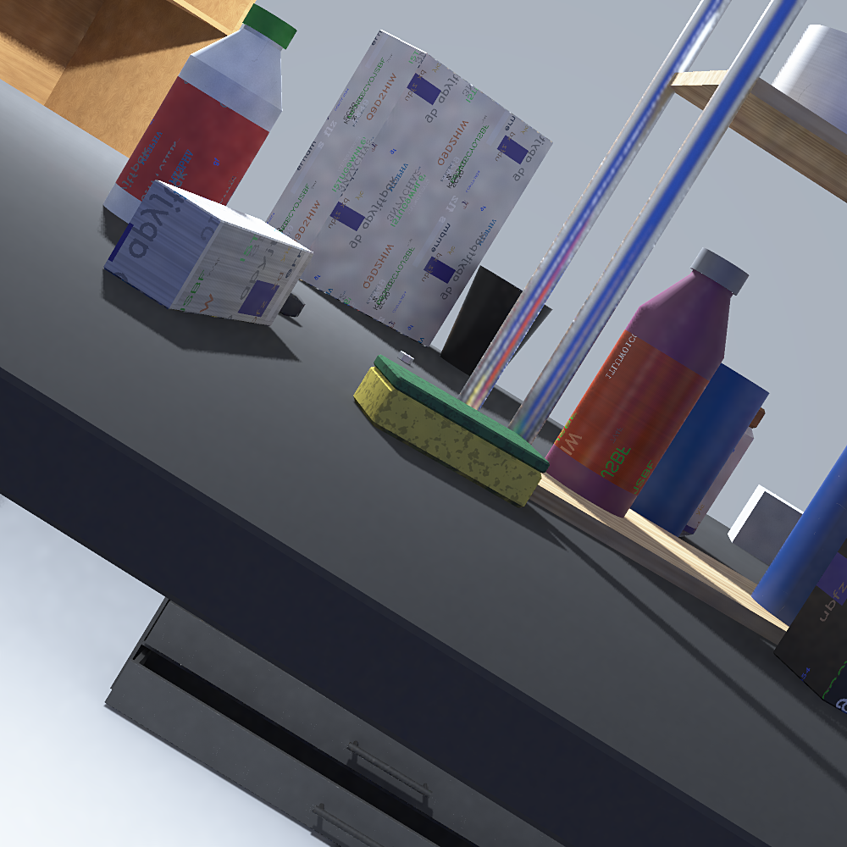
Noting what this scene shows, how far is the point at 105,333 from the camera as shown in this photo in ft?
2.209

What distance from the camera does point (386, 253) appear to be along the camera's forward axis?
4.921 ft

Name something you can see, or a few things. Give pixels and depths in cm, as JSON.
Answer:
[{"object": "bottle", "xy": [211, 118], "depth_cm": 108.9}, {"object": "box", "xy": [207, 257], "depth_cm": 84.2}]

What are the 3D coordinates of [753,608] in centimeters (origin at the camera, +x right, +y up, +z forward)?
(17.4, -9.7, 99.3)

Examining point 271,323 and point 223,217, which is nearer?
point 223,217

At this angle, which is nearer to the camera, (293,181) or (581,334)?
(581,334)

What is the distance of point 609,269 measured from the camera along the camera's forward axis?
0.934m

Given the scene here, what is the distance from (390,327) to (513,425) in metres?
0.604

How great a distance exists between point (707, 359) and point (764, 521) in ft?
1.594

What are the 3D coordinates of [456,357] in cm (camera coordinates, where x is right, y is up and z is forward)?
(2.7, 5.4, 154.4)

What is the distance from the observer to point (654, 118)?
108.4 cm

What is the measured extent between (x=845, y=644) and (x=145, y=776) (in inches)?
70.65

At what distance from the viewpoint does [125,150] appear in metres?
2.512

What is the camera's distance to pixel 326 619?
51.1cm

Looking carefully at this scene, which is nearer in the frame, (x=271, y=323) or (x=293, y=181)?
(x=271, y=323)

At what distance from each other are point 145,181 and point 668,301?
1.024 ft

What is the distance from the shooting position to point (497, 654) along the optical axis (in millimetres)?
538

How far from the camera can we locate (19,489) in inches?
20.28
